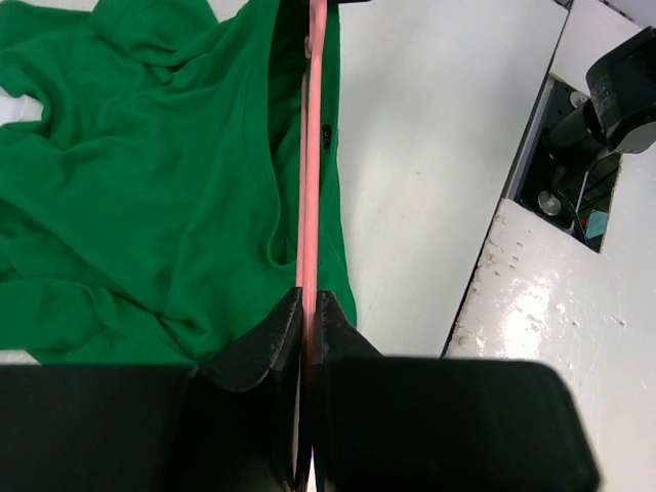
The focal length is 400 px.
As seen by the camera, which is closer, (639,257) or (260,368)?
(260,368)

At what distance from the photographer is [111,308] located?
29.5cm

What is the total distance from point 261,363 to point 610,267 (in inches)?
19.39

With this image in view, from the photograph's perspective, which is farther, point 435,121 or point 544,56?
point 544,56

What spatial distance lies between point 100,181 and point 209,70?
0.147 m

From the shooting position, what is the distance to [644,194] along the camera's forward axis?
49.0 cm

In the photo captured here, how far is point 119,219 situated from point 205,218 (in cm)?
6.6

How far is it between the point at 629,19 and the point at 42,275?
804mm

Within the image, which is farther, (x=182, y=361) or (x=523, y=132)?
(x=523, y=132)

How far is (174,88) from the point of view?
1.213 feet

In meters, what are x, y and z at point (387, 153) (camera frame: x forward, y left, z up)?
(0.420, -0.067, 0.104)

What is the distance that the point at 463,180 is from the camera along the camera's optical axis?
432 millimetres

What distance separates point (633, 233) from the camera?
46.7cm

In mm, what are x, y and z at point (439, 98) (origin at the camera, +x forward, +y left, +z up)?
(458, -133, 176)

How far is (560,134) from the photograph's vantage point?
1.465 feet

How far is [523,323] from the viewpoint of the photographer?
0.397 metres

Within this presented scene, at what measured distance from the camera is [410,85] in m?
0.454

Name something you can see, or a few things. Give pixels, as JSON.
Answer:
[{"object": "thin pink-red wire hanger", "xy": [314, 154]}]
